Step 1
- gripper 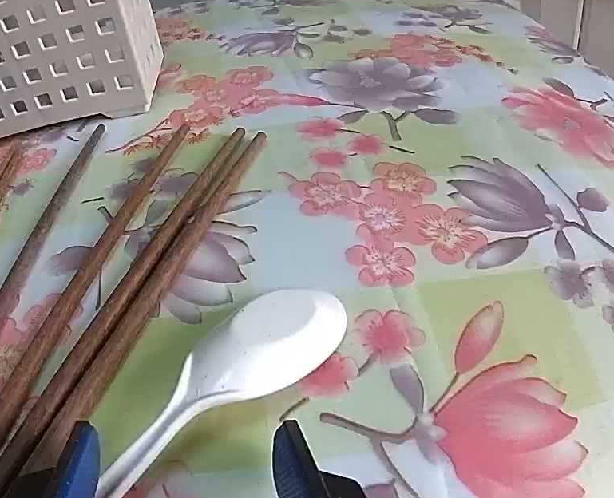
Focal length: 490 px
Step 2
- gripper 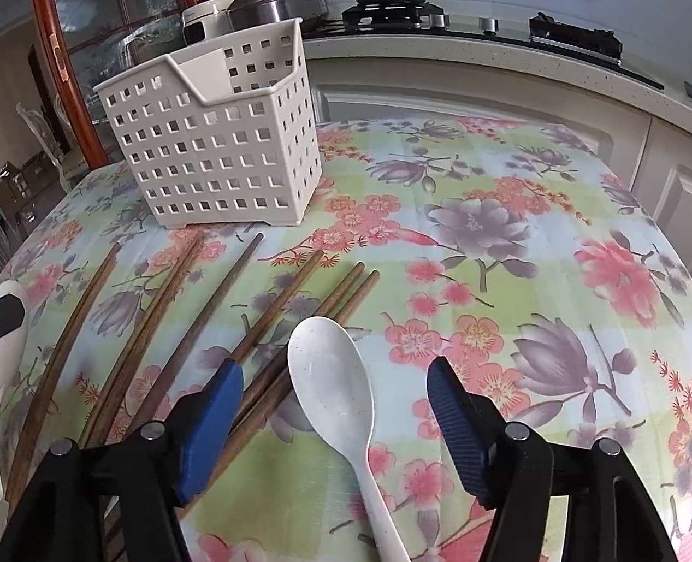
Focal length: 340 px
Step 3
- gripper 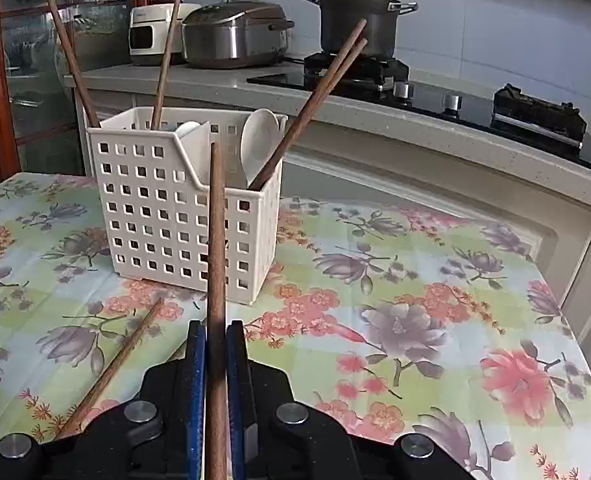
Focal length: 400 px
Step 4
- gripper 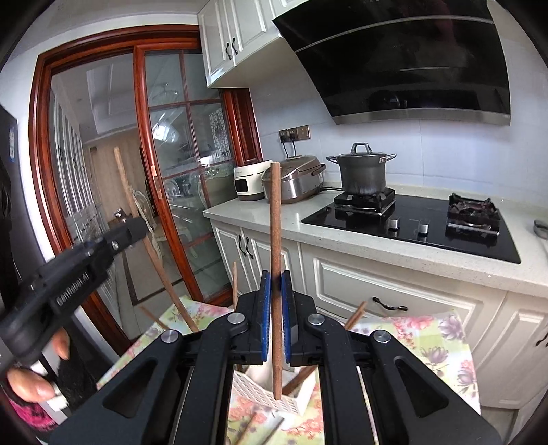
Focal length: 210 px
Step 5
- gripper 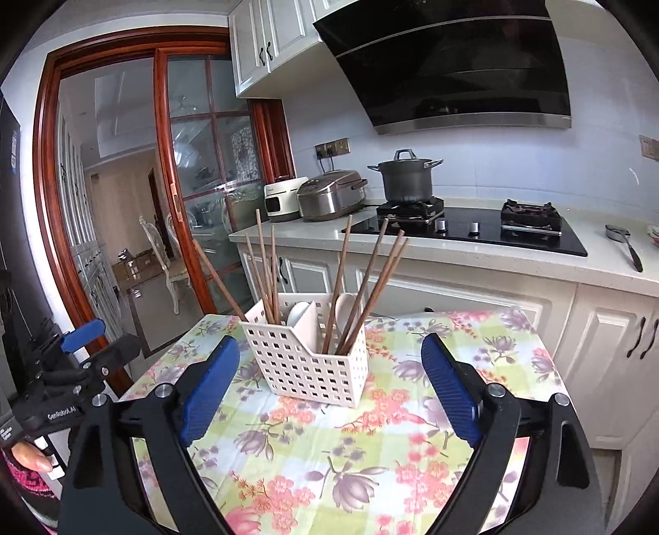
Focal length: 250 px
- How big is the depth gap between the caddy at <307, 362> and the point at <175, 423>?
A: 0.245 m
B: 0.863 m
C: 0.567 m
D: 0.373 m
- A
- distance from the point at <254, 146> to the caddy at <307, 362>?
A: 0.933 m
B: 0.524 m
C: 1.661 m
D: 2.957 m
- C
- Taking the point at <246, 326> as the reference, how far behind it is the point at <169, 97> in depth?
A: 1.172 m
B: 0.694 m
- B
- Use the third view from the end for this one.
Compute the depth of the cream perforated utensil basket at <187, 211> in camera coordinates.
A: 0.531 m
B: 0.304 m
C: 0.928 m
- B
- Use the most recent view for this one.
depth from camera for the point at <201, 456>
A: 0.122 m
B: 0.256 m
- B
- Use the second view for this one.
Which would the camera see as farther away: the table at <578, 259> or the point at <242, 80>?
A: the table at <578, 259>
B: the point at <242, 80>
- B
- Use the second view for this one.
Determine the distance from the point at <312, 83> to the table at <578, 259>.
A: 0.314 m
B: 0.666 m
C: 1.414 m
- B
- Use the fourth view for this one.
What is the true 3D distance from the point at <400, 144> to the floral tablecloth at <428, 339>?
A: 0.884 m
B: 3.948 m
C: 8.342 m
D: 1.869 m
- A
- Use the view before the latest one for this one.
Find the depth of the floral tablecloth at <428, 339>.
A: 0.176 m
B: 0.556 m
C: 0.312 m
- C
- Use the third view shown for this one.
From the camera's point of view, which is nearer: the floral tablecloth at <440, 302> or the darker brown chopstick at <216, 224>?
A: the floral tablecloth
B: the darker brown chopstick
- B
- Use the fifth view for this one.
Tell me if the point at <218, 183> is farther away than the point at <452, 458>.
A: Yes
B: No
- A
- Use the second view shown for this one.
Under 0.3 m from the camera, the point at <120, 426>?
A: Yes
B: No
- A
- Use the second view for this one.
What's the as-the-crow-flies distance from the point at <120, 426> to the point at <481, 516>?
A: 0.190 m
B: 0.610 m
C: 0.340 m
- A
